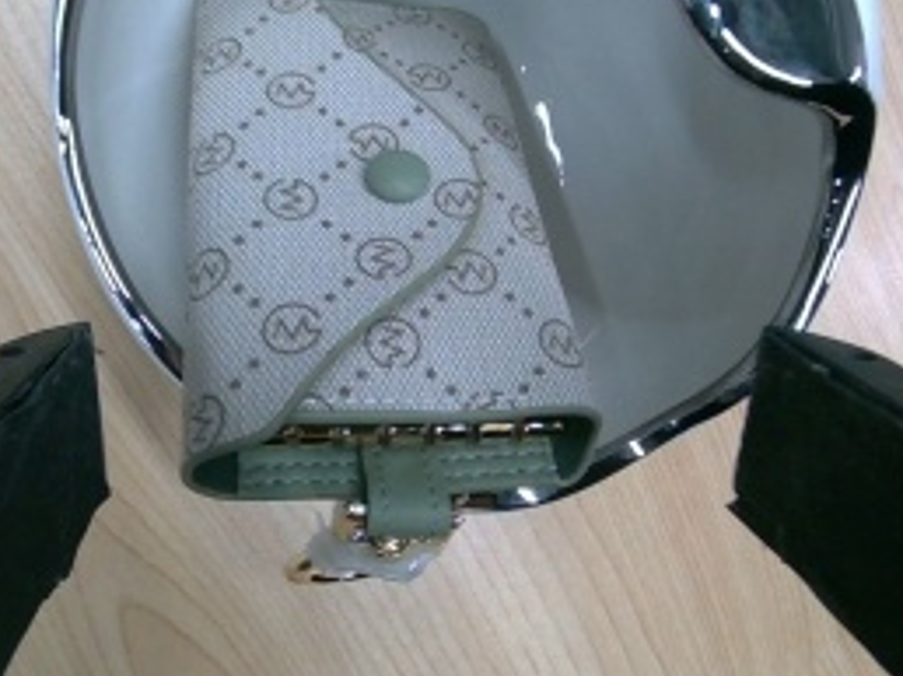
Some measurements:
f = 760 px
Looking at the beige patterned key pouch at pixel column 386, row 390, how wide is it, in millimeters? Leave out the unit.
59
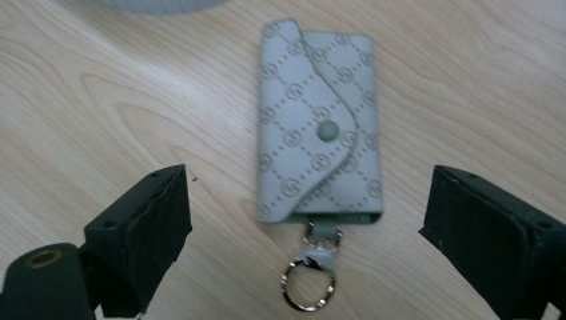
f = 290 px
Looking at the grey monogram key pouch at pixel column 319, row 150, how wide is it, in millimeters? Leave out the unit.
61
